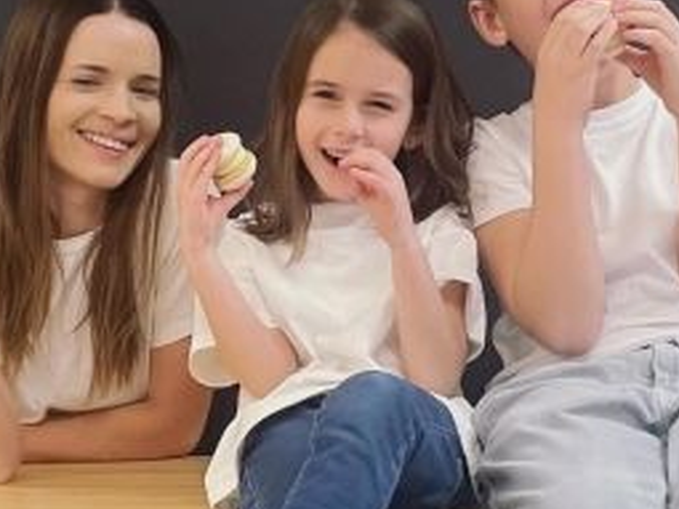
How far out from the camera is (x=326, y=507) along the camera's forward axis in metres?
1.57

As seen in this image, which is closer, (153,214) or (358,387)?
(358,387)

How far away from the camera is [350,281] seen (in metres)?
1.97

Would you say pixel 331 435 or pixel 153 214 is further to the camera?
pixel 153 214

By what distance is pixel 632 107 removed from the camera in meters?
1.99

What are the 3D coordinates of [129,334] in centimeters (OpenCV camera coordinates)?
(-29, 11, 213)

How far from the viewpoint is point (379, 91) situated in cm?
197

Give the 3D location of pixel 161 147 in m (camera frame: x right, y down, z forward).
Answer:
(-0.25, -0.15, 2.16)

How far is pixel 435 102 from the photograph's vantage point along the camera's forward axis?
2.02m

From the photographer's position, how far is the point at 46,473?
2081mm

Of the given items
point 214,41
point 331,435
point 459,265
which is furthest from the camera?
point 214,41

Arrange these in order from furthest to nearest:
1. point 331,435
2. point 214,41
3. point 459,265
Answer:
1. point 214,41
2. point 459,265
3. point 331,435

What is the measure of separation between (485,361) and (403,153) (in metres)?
0.50

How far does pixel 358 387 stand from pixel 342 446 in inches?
3.6

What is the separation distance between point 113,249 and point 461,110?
515mm

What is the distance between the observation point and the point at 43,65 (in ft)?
6.95

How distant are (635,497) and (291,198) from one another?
0.64 m

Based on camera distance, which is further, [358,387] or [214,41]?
[214,41]

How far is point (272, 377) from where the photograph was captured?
74.5 inches

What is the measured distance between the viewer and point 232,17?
7.82 feet

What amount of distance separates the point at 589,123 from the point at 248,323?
1.71ft

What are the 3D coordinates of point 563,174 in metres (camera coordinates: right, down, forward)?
(0.27, -0.10, 1.81)

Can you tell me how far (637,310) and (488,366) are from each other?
528mm
